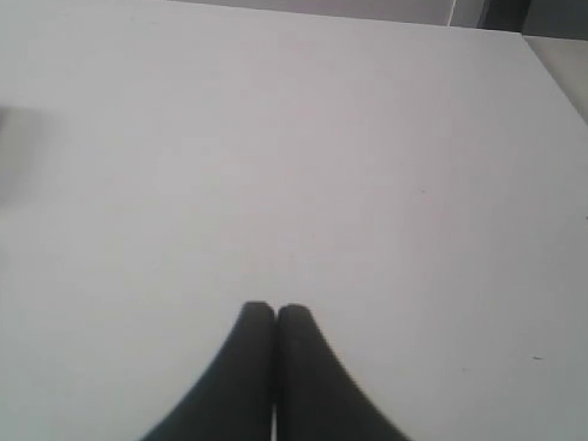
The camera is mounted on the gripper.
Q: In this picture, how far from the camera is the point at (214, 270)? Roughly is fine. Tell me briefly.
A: The point at (214, 270) sits about 34 cm away.
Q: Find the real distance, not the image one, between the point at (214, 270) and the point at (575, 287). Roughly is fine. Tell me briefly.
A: I get 21 cm.
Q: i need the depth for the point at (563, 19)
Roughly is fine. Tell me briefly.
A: Around 88 cm.
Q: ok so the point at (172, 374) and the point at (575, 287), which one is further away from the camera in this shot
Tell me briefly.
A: I think the point at (575, 287).
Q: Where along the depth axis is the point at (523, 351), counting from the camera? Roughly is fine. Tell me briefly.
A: Looks like 32 cm.
